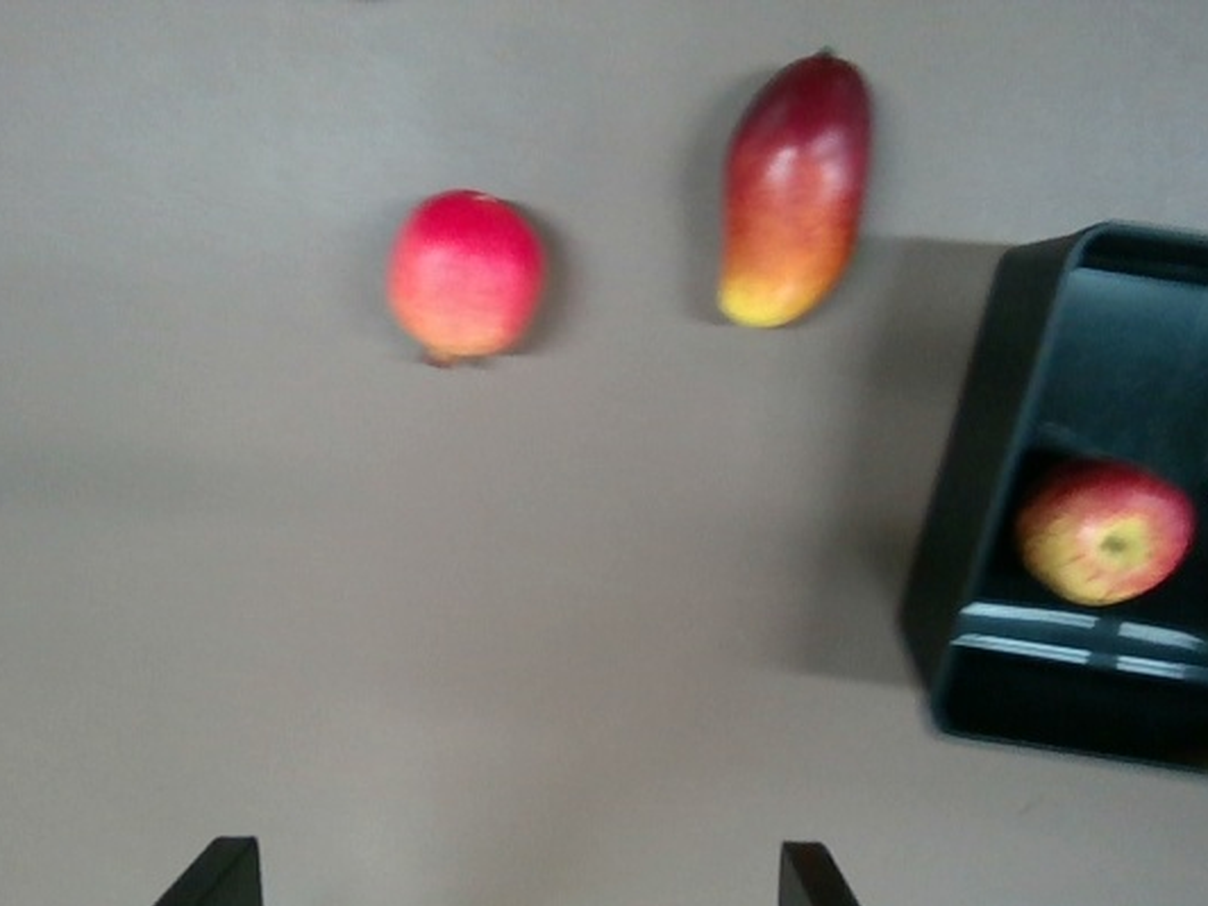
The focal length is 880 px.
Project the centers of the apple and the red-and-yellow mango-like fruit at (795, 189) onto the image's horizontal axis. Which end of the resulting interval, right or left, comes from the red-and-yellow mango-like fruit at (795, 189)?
left
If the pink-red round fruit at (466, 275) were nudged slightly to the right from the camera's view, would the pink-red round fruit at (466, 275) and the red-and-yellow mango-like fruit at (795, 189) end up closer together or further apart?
closer together
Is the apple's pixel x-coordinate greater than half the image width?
yes
